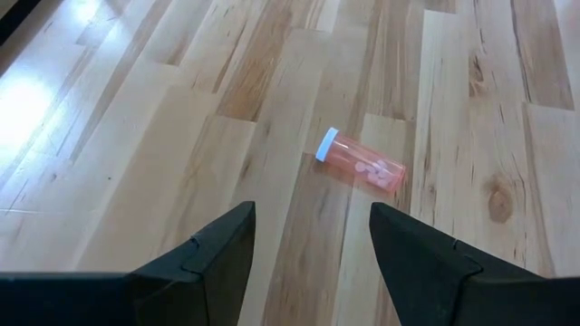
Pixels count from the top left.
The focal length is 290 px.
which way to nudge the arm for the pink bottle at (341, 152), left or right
Right.
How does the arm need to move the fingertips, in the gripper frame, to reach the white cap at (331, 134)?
1.8 cm to the right / 0.4 cm up / 11.2 cm forward.
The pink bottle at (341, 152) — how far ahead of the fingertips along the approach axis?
11.5 cm.
